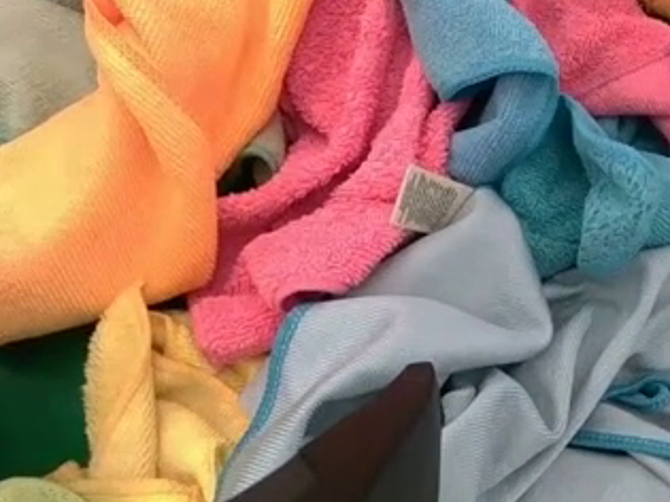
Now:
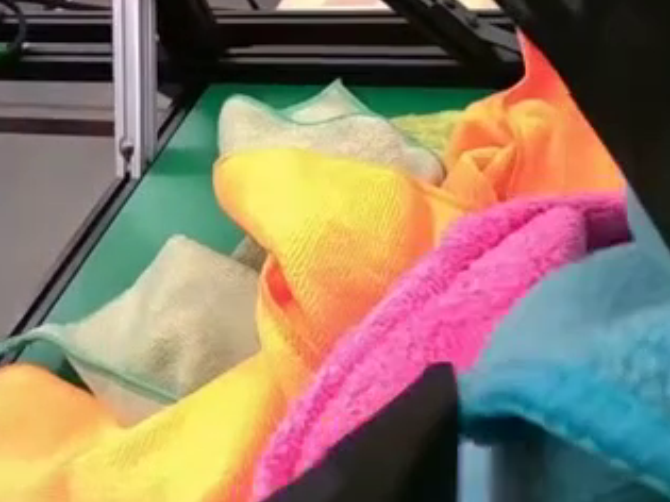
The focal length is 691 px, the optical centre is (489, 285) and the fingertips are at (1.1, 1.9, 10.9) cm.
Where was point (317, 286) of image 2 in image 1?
[148, 4]
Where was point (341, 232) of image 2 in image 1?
out of view
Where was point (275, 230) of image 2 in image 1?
out of view
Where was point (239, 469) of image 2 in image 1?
[94, 192]
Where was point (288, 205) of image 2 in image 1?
out of view
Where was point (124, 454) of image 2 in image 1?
out of view
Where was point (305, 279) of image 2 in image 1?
out of view
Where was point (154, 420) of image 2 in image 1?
out of view
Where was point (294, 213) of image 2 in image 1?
out of view
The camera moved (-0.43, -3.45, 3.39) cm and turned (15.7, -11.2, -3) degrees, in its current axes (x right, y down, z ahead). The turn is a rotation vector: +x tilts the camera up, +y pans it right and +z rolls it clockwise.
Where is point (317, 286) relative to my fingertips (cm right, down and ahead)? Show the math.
In image 1: (148, 4)
Lens distortion: small
With the camera's turn undone = (148, 4) rotated by (-15.7, 11.2, 3) degrees = (328, 207)
Disparity in y = 207 - 286 = -79 px
Pixels from centre = 207 - 285 = -78 px
Depth = (focal length × move down - pixels from centre × move ahead) / disparity = (691 × (-3.45) - (-78) × 3.39) / (-79) = (-2383.95 - (-264.42)) / (-79) = -2119.53 / (-79) = 26.8 cm
Right of the camera = (x - centre x) × depth / focal length = (317 - 489) × 26.8 / 691 = -6.7 cm
Down from the camera = (y - centre y) × depth / focal length = (286 - 285) × 26.8 / 691 = 0.0 cm
Offset = (right, down, depth) - fingertips = (-6.7, 0.0, 26.8) - (1.1, 1.9, 10.9) = (-7.8, -1.9, 15.9) cm
Is that point where the fingertips would close? no
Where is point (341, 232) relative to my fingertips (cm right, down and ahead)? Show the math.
In image 1: out of view, so can't triangulate
Estimated depth ≈ 28.5 cm
Right of the camera = (x - centre x) × depth / focal length = (341 - 489) × 28.5 / 691 = -6.1 cm
Down from the camera = (y - centre y) × depth / focal length = (232 - 285) × 28.5 / 691 = -2.2 cm
Offset = (right, down, depth) - fingertips = (-6.1, -2.2, 28.5) - (1.1, 1.9, 10.9) = (-7.2, -4.1, 17.6) cm
Is that point where the fingertips would close? no
